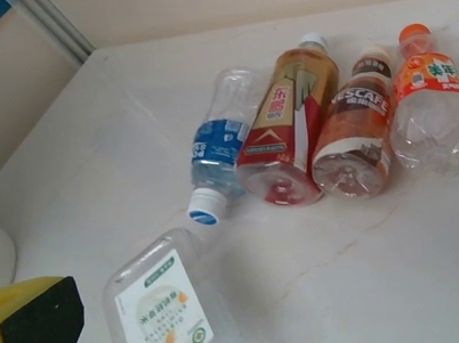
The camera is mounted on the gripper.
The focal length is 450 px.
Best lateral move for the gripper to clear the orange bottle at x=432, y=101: left.
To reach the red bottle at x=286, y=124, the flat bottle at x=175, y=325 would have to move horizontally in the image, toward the right.
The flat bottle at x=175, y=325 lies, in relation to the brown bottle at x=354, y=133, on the left side of it in the image.
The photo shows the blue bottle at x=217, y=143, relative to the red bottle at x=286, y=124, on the left.
